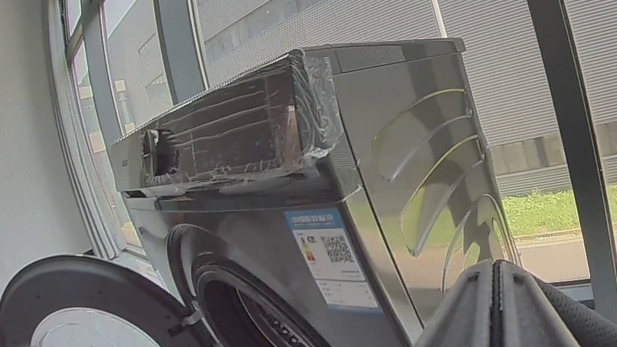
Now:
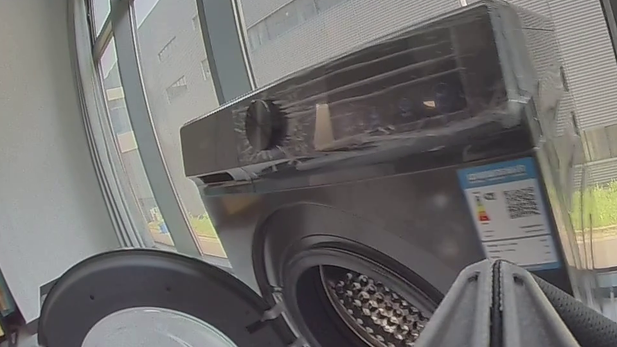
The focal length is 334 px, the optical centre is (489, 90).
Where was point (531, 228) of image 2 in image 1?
[349, 273]
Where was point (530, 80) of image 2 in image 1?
[335, 131]
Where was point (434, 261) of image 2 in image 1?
[286, 291]
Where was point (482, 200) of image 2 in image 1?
[306, 242]
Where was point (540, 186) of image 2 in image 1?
[350, 235]
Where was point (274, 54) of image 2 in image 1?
[226, 63]
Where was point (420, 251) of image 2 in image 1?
[276, 279]
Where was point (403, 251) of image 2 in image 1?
[266, 277]
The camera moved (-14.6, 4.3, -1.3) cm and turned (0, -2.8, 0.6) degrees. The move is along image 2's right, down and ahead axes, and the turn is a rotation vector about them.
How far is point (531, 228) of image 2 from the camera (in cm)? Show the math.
In image 1: (349, 273)
Lens distortion: too large to triangulate
Depth by eye ≈ 28.0 cm
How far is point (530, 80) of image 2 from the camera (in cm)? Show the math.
In image 1: (335, 131)
Lens distortion: too large to triangulate
Depth by eye ≈ 28.0 cm
